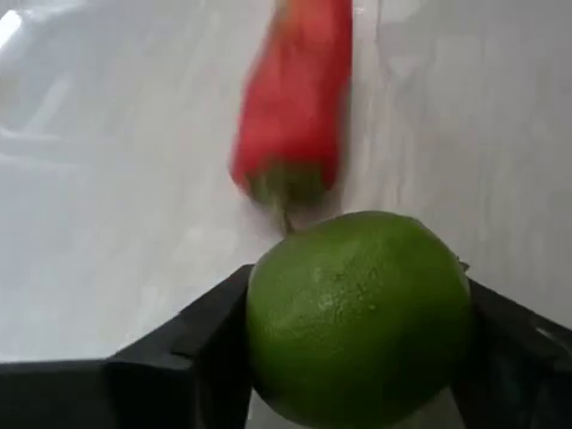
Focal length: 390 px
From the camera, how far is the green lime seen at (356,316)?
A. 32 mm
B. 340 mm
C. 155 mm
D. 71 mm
D
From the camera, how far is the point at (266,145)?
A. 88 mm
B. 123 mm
B
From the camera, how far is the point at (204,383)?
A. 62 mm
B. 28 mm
A
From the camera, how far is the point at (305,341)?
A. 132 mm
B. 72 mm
B
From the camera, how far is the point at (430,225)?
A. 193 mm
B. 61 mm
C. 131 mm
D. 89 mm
C
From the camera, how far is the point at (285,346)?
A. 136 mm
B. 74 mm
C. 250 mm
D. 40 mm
B
